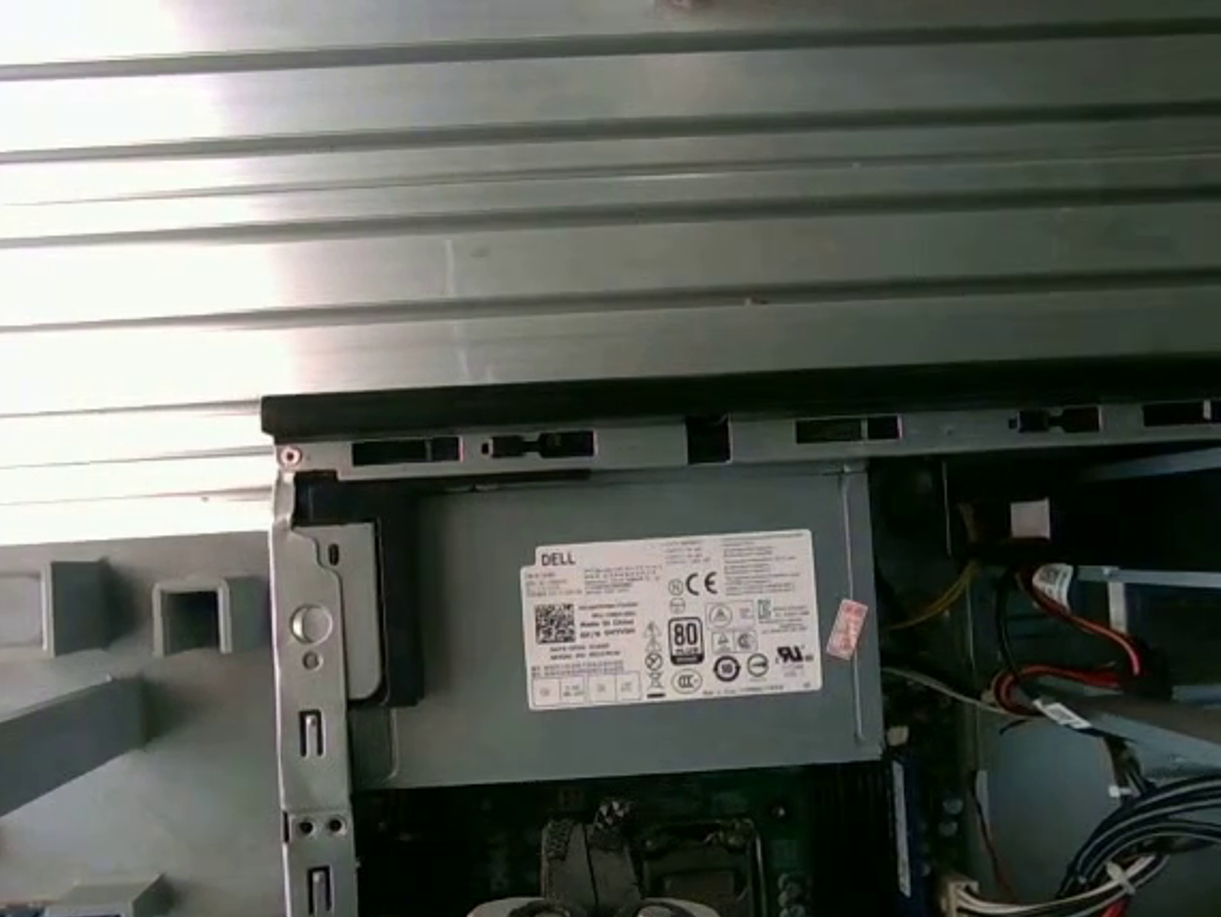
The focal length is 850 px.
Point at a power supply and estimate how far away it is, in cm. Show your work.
Position in the image: (643, 622)
Opposite edges: (422, 635), (867, 608)
Apparent size = √((867 - 422)² + (635 - 608)²) = 446 px
True size ≈ 11.7 cm
Depth = focal length × true size / apparent size = 850 × 11.7 / 446 = 22.3 cm
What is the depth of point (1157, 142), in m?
0.39
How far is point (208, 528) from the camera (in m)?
0.38
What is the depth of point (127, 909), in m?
0.34
